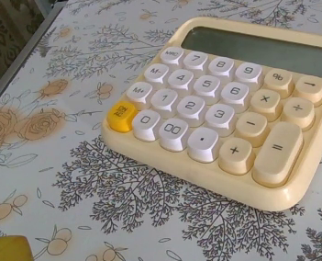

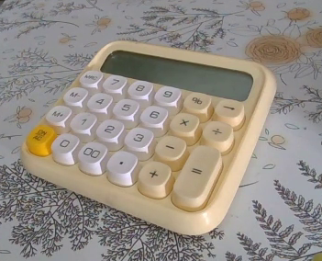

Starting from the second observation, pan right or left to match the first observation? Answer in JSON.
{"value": "left"}
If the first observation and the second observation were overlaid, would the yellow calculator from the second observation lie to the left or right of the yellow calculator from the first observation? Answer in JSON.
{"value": "left"}
